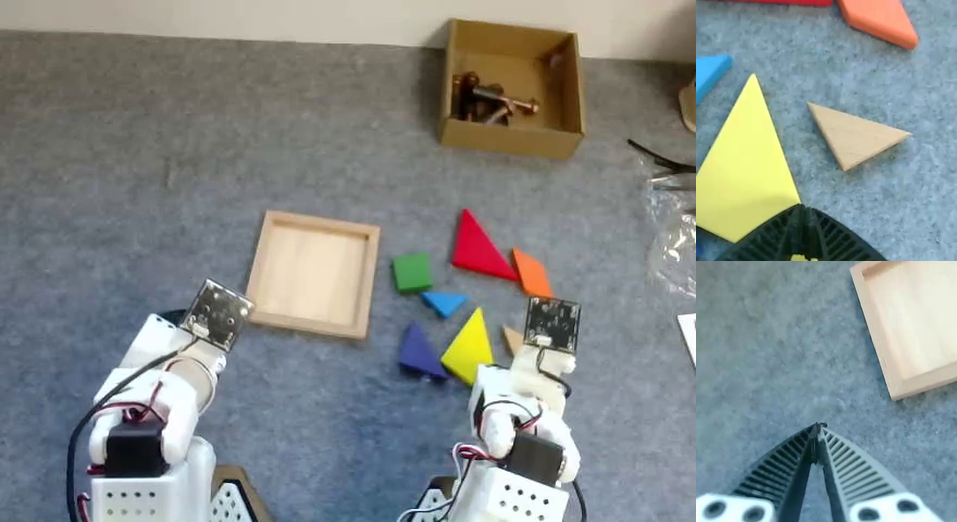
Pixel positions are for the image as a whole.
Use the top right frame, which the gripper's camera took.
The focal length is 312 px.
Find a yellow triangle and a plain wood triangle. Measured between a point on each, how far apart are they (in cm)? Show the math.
Yellow triangle: pixel (743, 176), depth ≈ 13.0 cm
Plain wood triangle: pixel (854, 135), depth ≈ 13.3 cm
Difference across the image ≈ 5.0 cm
Depth difference = 13.3 - 13.0 = 0.3 cm
Straight-line distance = √(difference across the image² + depth difference²) = √(5.0² + 0.3²) = 5.0 cm
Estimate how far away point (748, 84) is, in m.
0.137
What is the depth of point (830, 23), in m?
0.152
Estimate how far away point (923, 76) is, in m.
0.150
